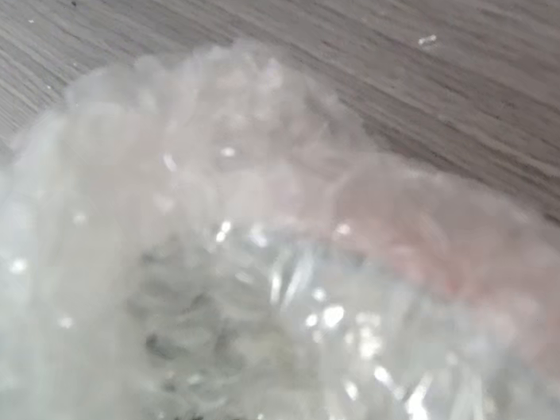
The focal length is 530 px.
Depth to pixel (384,70), please.
1) 6.5cm
2) 10.8cm
2)
i need the depth for pixel (424,88)
1) 22.1cm
2) 10.2cm
3) 4.8cm
4) 2.2cm
2)
Any idea how far pixel (420,90) is from pixel (506,124)?
1) 1.9cm
2) 3.9cm
1)
Tell me the distance from the viewpoint to pixel (420,90).
1) 10.3cm
2) 5.5cm
1)
Give the depth of pixel (506,124) relative to the camera.
1) 5.0cm
2) 2.7cm
3) 1.5cm
4) 9.2cm
4)
Pixel (403,49) — depth?
1) 2.1cm
2) 22.6cm
3) 4.7cm
4) 10.3cm
4)
In three-dimensional space, how far apart are pixel (384,70) and pixel (505,134)?
1) 25.9cm
2) 12.5cm
3) 2.9cm
4) 6.0cm
3)
